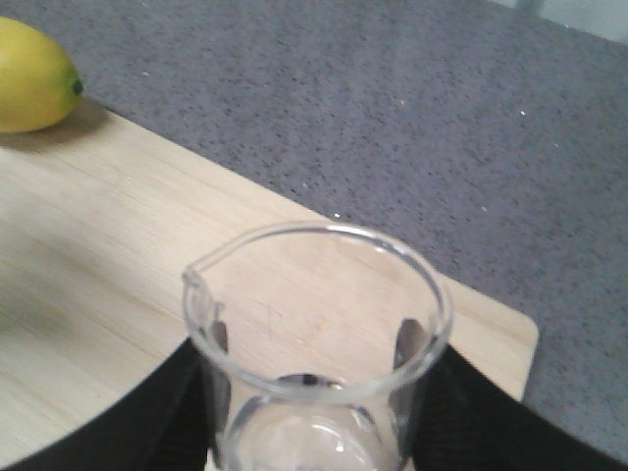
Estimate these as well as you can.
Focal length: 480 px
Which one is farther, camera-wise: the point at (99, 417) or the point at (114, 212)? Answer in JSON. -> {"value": "point at (114, 212)"}
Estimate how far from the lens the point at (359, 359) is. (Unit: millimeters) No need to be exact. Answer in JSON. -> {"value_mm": 141}
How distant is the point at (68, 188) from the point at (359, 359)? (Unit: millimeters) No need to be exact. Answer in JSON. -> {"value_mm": 220}
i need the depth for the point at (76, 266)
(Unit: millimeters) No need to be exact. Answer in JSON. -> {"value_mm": 253}
